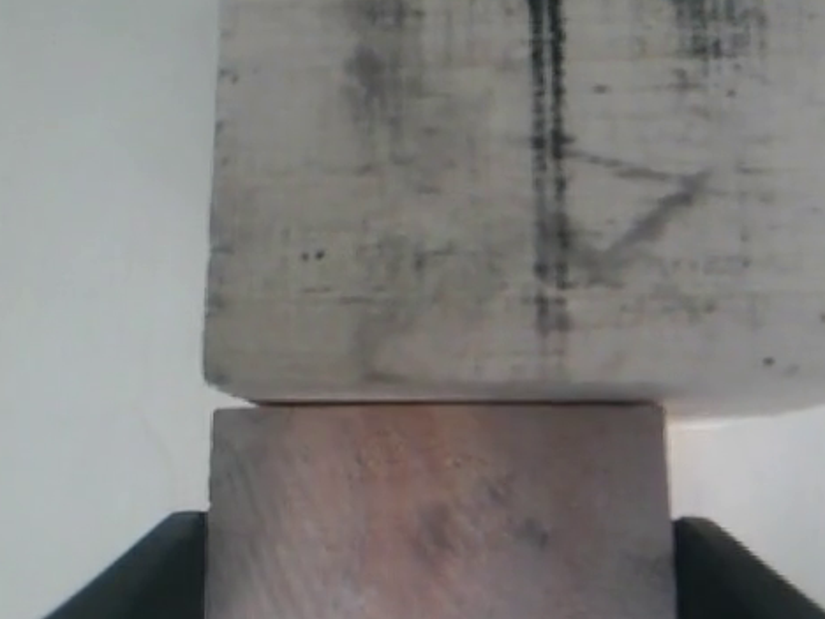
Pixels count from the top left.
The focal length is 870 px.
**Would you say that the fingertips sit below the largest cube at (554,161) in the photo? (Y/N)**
Y

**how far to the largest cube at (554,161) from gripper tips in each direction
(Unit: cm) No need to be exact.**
1 centimetre right, 6 centimetres up, 0 centimetres back

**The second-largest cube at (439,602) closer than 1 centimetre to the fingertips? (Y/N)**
N

